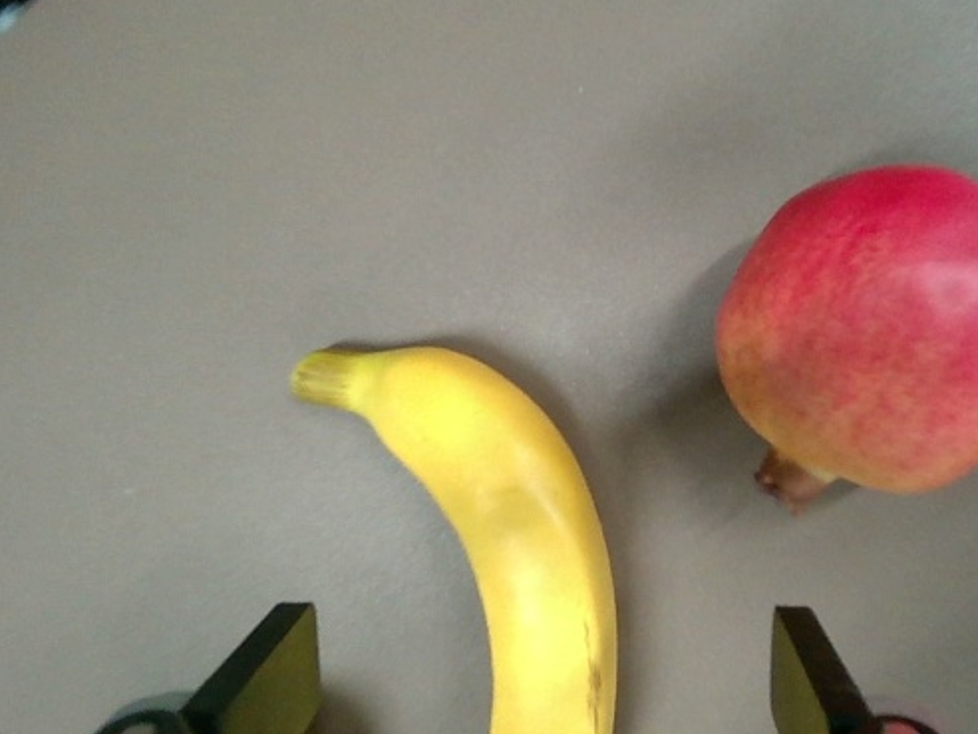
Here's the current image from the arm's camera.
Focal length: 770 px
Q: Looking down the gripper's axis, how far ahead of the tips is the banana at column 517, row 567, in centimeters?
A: 4.0
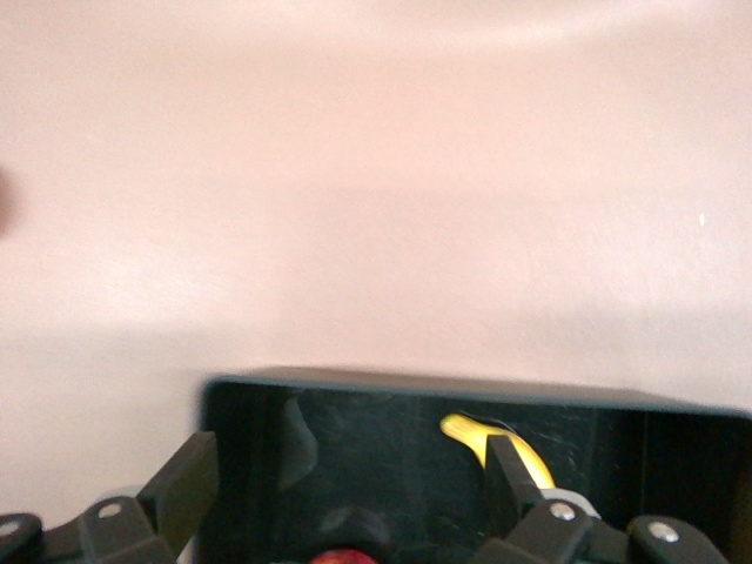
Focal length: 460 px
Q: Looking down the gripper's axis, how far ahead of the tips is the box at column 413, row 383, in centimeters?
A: 18.4
